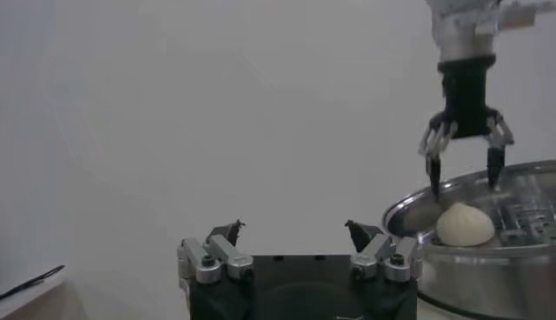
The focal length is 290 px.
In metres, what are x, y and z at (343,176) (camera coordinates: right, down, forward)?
(0.136, 0.033, 0.606)

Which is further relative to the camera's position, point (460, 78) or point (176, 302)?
point (176, 302)

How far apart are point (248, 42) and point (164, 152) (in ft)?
0.933

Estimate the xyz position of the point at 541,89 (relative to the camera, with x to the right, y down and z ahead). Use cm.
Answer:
(54.5, -14.9, 58.8)

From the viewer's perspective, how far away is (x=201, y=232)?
0.615 m

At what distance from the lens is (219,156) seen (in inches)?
23.61

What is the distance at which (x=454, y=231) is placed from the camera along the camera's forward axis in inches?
16.00

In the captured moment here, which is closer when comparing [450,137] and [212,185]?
[450,137]

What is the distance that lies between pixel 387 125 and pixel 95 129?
1.995 feet

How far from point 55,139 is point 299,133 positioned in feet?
1.673

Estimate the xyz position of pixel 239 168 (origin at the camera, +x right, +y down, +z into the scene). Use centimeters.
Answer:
(-8.4, 1.5, 60.3)

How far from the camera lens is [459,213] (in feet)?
1.361

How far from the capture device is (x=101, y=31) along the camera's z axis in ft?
1.861

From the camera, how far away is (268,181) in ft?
1.989

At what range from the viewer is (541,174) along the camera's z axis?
415 millimetres

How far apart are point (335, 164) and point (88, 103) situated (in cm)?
52.9

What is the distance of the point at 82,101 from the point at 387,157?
2.108 feet

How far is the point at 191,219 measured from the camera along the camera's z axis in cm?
61.3

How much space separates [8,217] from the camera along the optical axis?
605 millimetres

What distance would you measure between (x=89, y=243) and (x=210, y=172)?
311 millimetres

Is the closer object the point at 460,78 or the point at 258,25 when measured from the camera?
the point at 460,78
